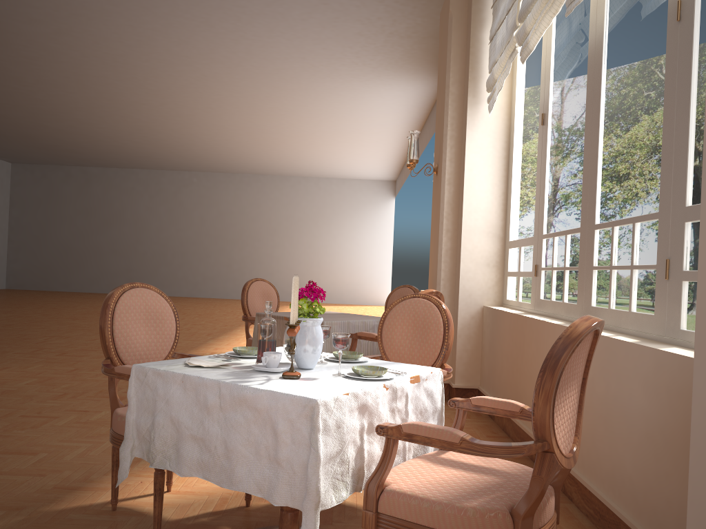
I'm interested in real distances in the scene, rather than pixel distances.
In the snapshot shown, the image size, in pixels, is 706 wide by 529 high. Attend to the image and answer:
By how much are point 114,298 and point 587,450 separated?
2132 mm

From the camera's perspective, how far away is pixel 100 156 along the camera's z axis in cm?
1745

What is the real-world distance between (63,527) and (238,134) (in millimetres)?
12205

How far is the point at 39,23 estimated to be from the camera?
7752 millimetres

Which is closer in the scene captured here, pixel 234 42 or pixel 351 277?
pixel 234 42

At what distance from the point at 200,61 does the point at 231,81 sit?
938mm

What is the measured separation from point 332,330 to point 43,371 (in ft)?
9.85

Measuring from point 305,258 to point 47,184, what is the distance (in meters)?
8.53

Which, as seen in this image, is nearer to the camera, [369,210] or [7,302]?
[7,302]

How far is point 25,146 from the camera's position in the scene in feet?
53.7

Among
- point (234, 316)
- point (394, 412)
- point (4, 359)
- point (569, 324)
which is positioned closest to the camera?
point (394, 412)

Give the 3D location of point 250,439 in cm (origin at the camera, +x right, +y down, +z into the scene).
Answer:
(-29, 48, 174)

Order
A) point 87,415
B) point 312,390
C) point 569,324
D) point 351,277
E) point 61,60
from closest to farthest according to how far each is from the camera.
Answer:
point 312,390, point 569,324, point 87,415, point 61,60, point 351,277

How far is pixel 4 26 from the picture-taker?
26.0ft

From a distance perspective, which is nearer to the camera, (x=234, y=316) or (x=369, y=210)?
(x=234, y=316)

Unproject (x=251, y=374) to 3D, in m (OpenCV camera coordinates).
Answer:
(-0.32, 0.33, 1.95)

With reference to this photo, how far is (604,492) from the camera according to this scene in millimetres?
2480

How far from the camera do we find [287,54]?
8.46 m

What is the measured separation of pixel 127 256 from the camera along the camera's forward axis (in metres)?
19.4

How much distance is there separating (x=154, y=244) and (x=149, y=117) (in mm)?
7618

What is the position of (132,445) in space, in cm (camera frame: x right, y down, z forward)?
(-73, 57, 202)

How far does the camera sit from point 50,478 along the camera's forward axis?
283 centimetres

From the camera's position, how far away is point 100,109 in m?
12.0
